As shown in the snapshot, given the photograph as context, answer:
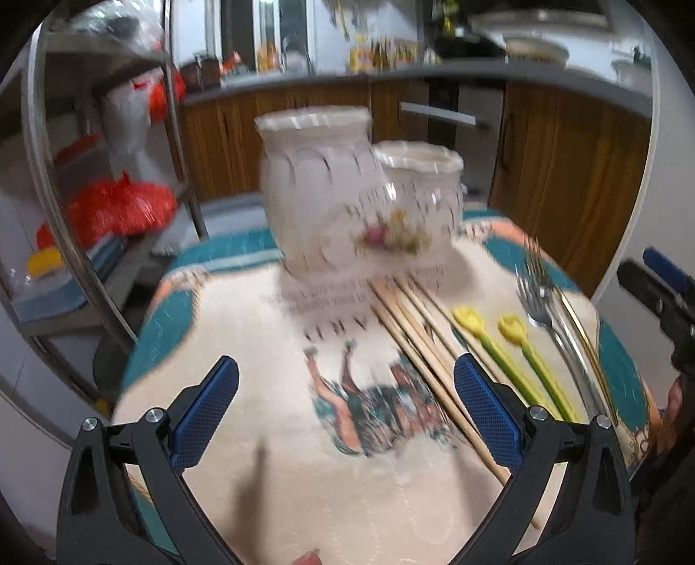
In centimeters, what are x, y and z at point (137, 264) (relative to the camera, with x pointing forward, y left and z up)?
(38.1, 37.8, 3.7)

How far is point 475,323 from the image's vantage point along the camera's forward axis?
0.589 ft

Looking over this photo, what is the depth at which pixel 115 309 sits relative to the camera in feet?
0.97

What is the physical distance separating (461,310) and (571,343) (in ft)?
0.35

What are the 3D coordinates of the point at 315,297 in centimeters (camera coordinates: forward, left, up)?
(21.2, 2.3, -1.0)

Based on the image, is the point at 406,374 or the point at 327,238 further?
the point at 327,238

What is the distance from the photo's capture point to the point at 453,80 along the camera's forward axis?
606mm

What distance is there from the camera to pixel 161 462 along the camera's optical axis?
4.3 cm

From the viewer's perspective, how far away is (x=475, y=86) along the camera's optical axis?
52.8cm

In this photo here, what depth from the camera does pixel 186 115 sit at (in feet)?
3.50

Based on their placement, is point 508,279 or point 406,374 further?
point 508,279

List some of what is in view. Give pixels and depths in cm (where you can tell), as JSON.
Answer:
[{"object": "cream ceramic double utensil holder", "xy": [348, 195], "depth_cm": 17.1}, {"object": "patterned cloth", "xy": [269, 434], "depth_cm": 12.7}, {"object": "metal shelf rack", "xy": [73, 248]}]

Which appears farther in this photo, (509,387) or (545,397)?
(545,397)

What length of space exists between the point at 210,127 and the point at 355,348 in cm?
154.6

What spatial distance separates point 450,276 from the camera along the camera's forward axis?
23.0 cm

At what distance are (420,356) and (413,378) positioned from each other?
0.059ft

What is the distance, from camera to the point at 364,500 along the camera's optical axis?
99 mm

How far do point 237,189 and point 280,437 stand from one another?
1609 millimetres
